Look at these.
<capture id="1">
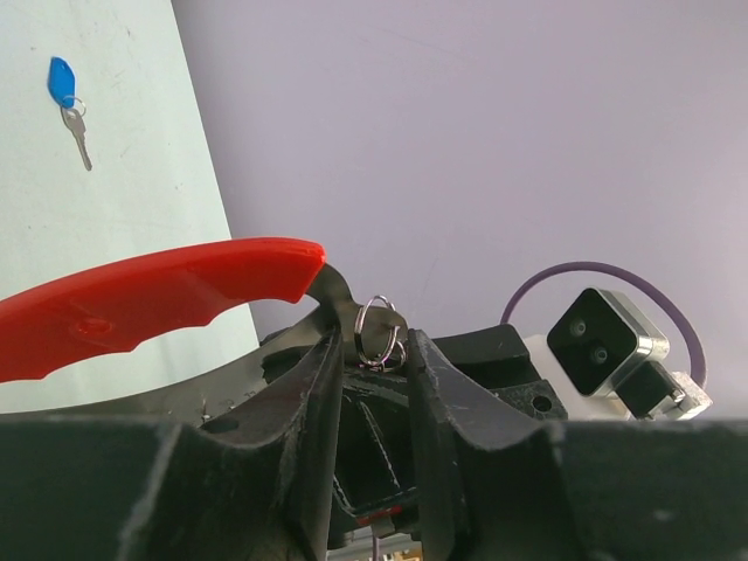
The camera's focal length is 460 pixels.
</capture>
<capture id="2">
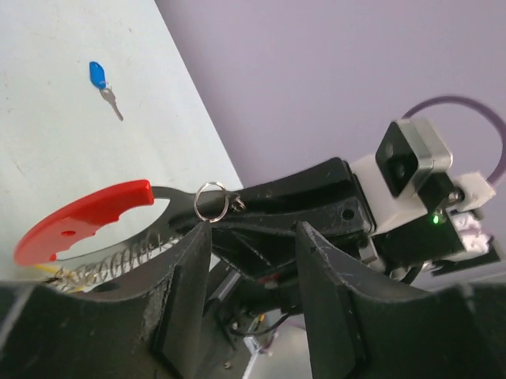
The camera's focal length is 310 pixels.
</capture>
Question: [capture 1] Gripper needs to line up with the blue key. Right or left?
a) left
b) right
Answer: a

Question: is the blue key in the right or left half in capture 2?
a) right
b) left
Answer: b

